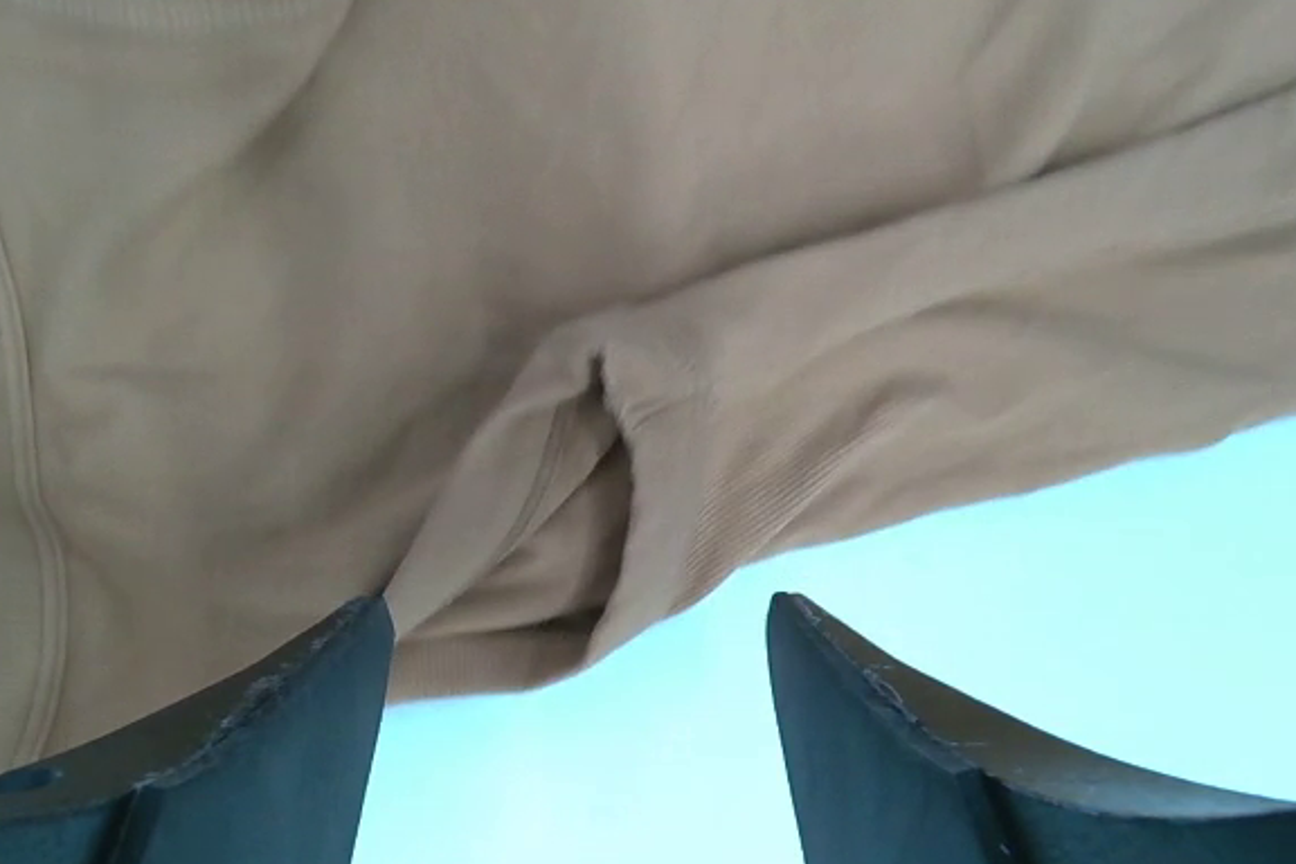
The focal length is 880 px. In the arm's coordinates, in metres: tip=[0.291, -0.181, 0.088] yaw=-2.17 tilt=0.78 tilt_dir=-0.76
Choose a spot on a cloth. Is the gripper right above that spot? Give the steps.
Cloth: at (516, 302)
Spot straight below the gripper: (538, 543)
Offset right in the picture ≈ -0.003 m
Offset up in the picture ≈ 0.058 m
Picture right, in the arm's axes = (cos(yaw), sin(yaw)) = (cos(-2.17), sin(-2.17)) = (-0.564, -0.826)
Picture up, in the arm's axes = (-sin(yaw), cos(yaw)) = (0.826, -0.564)
Move = offset right × picture right + offset up × picture up = -0.003 × (-0.564, -0.826) + 0.058 × (0.826, -0.564) = (0.050, -0.030) m
Target = tip + move = (0.291, -0.181) + (0.050, -0.030) = (0.341, -0.211) m
Distance to move = √(0.050² + (-0.030)²) = 0.058 m
Lined up (within 0.02 m)? 0.058 ≥ 0.02, so no
